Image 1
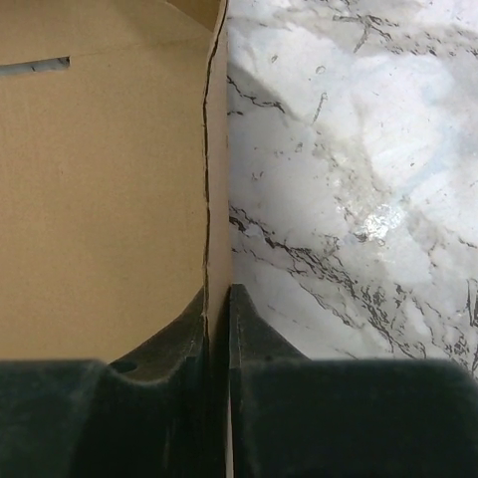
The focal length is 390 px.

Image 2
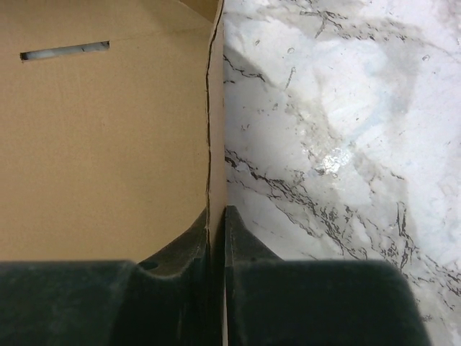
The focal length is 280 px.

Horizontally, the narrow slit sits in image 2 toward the left.
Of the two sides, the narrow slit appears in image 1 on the left.
